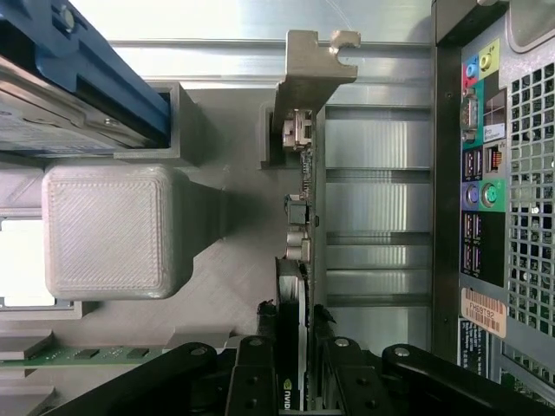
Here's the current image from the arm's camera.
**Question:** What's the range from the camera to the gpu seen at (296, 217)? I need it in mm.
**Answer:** Approx. 143 mm.

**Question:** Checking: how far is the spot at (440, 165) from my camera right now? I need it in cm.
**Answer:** Approx. 19.8 cm.

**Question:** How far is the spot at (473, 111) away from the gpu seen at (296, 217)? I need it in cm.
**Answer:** Approx. 12.1 cm.

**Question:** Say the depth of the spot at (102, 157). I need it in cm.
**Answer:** Approx. 20.1 cm.

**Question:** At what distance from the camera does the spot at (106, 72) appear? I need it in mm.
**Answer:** Approx. 107 mm.

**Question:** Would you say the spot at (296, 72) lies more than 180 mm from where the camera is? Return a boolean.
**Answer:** False

